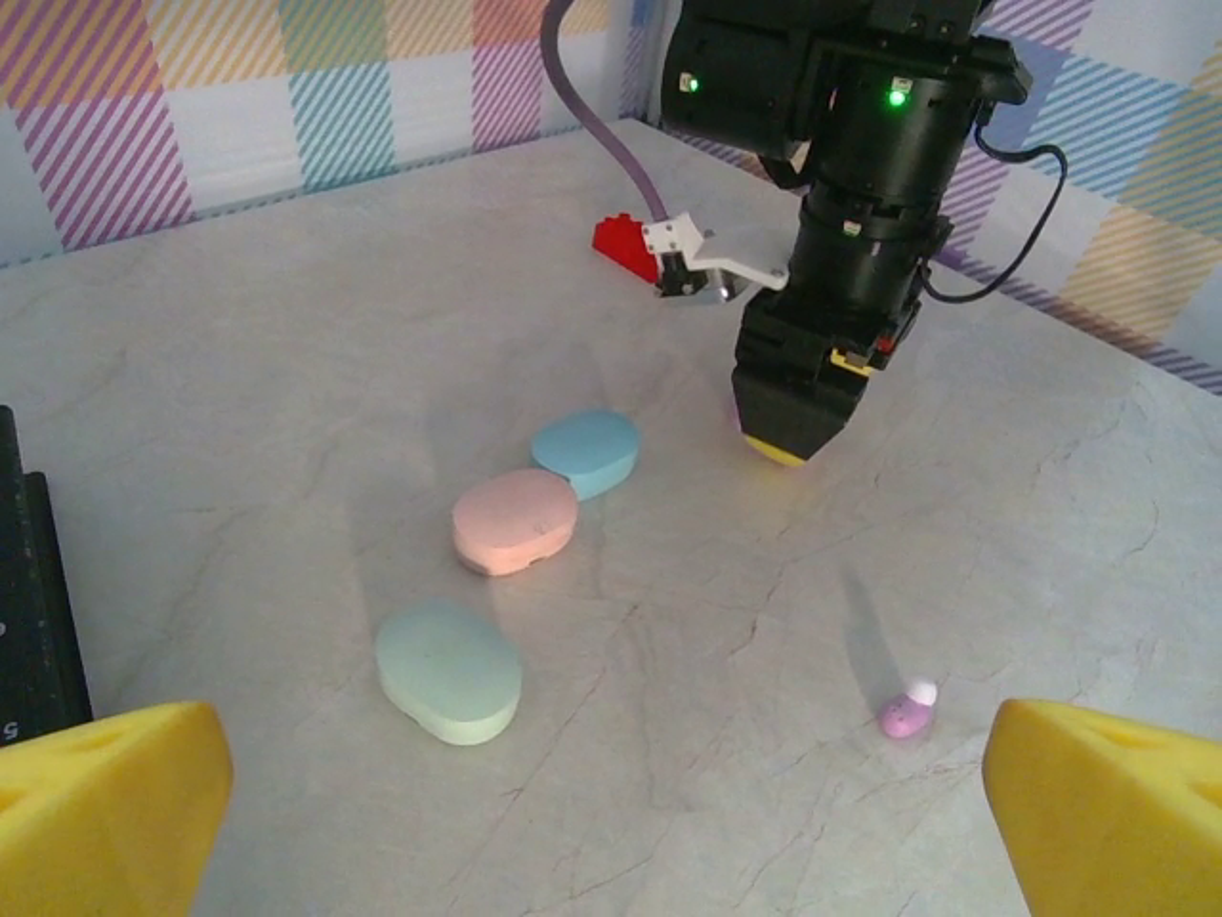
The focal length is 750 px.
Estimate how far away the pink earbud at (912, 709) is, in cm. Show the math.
Real size ≈ 2.8 cm
Opposite edges: (887, 735), (936, 686)
Size in the image = √((936 − 887)² + (735 − 686)²) = 69 px
Depth = focal length × real size ÷ size in the image = 750 × 2.8 ÷ 69 = 30.4 cm
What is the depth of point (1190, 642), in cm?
36.8
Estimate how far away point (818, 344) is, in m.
0.337
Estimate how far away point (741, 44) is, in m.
0.305
